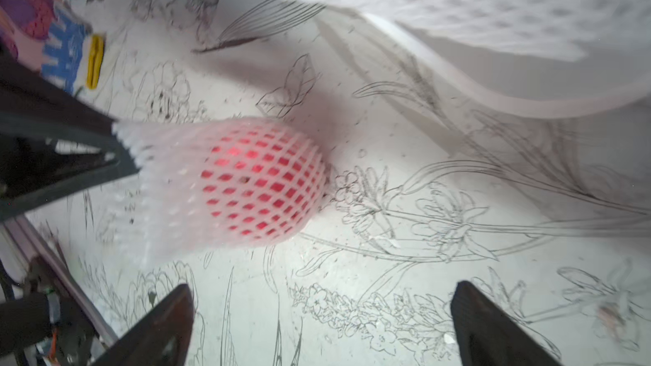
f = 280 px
L/R offset to the netted apple at (x=262, y=177) = 1.4 inches to the left.
tool tip to the netted apple at (x=262, y=177) along axis = 3.0 inches.
